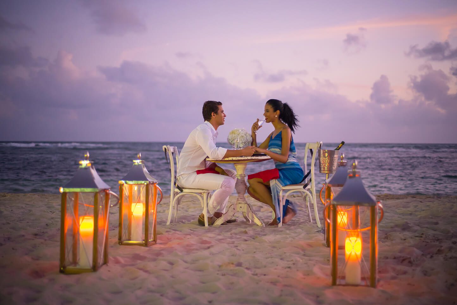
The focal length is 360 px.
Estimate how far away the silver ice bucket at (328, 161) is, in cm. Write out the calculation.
Opposite edges: (329, 149), (329, 174)
Actual size ≈ 26.3 cm
Size in pixels = 174 - 149 = 25 px
Distance from the camera = focal length · actual size / size in pixels = 360 · 26.3 / 25 = 378.7 cm
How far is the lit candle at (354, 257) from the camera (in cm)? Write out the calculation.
Opposite edges: (353, 236), (353, 284)
Actual size ≈ 32.8 cm
Size in pixels = 284 - 236 = 48 px
Distance from the camera = focal length · actual size / size in pixels = 360 · 32.8 / 48 = 246.0 cm
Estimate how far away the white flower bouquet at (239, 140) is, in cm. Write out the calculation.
Opposite edges: (227, 138), (252, 138)
Actual size ≈ 33.5 cm
Size in pixels = 252 - 227 = 25 px
Distance from the camera = focal length · actual size / size in pixels = 360 · 33.5 / 25 = 482.4 cm
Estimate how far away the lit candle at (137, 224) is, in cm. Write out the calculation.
Opposite edges: (138, 202), (137, 241)
Actual size ≈ 37.9 cm
Size in pixels = √((138 - 137)² + (241 - 202)²) = 39 px
Distance from the camera = focal length · actual size / size in pixels = 360 · 37.9 / 39 = 349.8 cm
